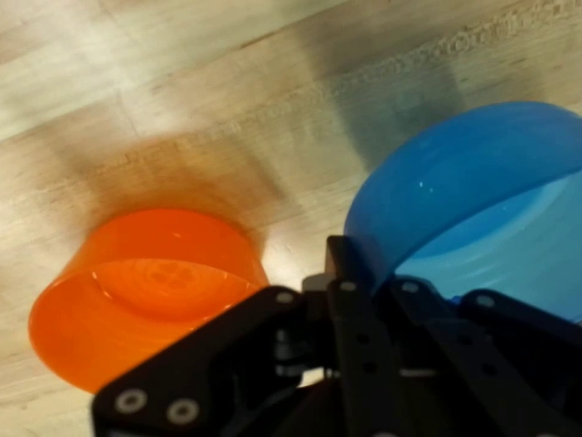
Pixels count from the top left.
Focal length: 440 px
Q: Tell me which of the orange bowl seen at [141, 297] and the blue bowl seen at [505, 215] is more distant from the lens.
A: the orange bowl
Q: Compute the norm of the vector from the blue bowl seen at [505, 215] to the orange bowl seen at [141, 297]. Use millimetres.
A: 193mm
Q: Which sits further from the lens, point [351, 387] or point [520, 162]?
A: point [520, 162]
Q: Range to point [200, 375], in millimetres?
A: 89mm
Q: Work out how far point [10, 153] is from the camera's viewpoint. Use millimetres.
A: 191mm
